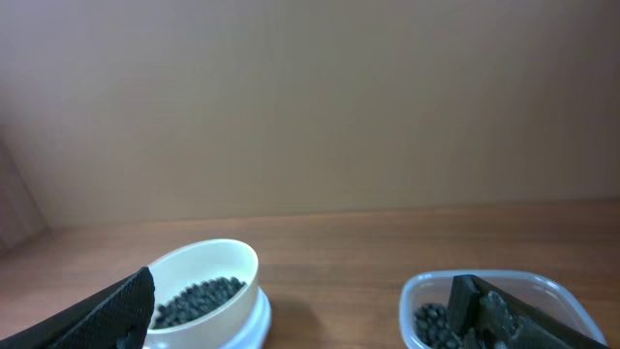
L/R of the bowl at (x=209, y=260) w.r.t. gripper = left
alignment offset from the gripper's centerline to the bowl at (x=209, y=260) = left 0.145 m, down 0.235 m
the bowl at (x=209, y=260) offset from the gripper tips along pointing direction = 0.293 m
